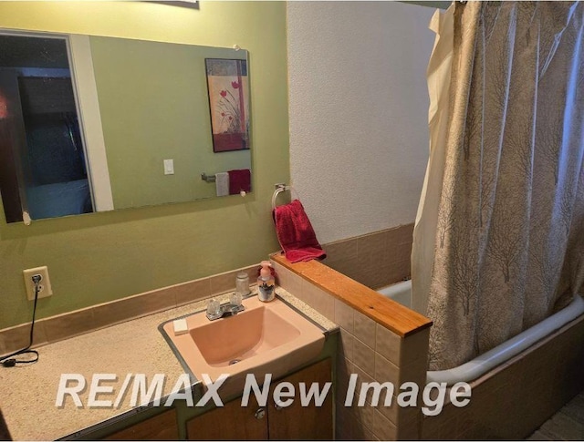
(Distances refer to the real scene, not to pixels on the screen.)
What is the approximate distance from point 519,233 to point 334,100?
980 millimetres

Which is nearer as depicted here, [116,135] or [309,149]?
[116,135]

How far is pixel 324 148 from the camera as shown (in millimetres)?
1694

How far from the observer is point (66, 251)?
121cm

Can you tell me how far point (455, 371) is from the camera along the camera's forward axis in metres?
1.39

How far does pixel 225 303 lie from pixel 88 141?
748 millimetres

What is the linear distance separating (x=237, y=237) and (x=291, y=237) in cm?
24

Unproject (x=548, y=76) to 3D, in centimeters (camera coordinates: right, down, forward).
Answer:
(106, -60, 150)

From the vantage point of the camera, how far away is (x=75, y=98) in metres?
1.14

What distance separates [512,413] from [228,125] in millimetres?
1728

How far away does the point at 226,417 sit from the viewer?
112 centimetres

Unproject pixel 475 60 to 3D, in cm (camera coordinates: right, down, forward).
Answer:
(62, -55, 123)

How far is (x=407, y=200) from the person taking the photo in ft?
6.81

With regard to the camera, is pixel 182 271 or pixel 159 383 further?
pixel 182 271

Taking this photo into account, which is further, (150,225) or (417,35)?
(417,35)

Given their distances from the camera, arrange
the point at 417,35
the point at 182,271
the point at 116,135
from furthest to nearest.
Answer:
the point at 417,35 → the point at 182,271 → the point at 116,135

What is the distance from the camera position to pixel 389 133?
1902mm

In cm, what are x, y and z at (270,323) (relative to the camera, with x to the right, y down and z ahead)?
(-8, 40, 142)

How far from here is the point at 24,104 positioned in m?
1.07

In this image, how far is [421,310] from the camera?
4.95 feet

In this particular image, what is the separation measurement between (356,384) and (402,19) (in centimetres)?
170

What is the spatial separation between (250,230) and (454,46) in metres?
1.03

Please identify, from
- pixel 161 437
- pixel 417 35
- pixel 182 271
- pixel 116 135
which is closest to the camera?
pixel 161 437
